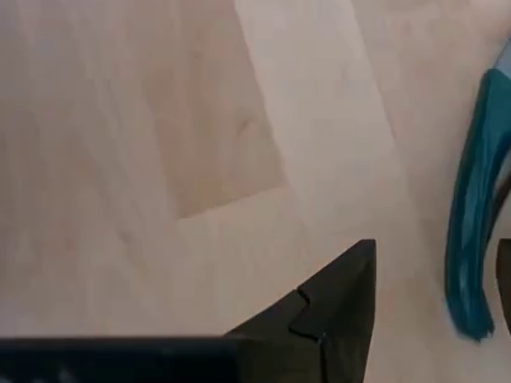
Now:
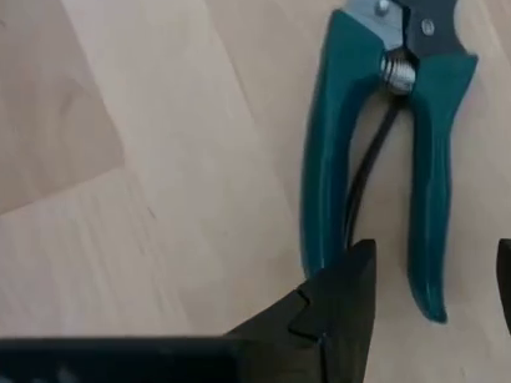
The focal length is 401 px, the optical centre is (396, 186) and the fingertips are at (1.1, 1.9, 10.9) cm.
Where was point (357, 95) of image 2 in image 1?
[504, 143]
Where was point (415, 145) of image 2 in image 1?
out of view
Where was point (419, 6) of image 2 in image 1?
out of view
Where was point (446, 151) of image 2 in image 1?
out of view
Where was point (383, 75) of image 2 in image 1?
out of view
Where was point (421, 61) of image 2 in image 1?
out of view
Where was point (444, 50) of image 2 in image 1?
out of view
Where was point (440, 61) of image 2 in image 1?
out of view
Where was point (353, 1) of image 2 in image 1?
[502, 61]
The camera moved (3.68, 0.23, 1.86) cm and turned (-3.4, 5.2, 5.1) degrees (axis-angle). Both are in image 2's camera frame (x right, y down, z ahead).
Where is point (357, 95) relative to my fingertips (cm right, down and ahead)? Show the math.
In image 1: (504, 143)
Lens distortion: small
With the camera's turn undone = (504, 143) rotated by (3.4, -5.2, -5.1) degrees = (461, 112)
Disparity in x = 461 - 357 = 104 px
Pixels from centre = 461 - 396 = 65 px
Depth = (focal length * move right - pixels from centre * move ahead) / disparity = (401 * 3.68 - 65 * 1.86) / 104 = (1475.68 - 120.9) / 104 = 1354.78 / 104 = 13.0 cm
Right of the camera = (x - centre x) * depth / focal length = (357 - 396) * 13.0 / 401 = -1.3 cm
Down from the camera = (y - centre y) * depth / focal length = (95 - 186) * 13.0 / 401 = -3.0 cm
Offset = (right, down, depth) - fingertips = (-1.3, -3.0, 13.0) - (1.1, 1.9, 10.9) = (-2.4, -4.9, 2.1) cm
Would the fingertips close on that exact spot? no
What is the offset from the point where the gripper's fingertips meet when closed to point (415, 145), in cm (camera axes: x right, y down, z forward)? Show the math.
In image 1: out of view, so can't triangulate
Estimated depth: about 13.6 cm
Right of the camera = (x - centre x) * depth / focal length = (415 - 396) * 13.6 / 401 = 0.6 cm
Down from the camera = (y - centre y) * depth / focal length = (145 - 186) * 13.6 / 401 = -1.4 cm
Offset = (right, down, depth) - fingertips = (0.6, -1.4, 13.6) - (1.1, 1.9, 10.9) = (-0.5, -3.3, 2.7) cm
Would the fingertips close on that exact spot? no
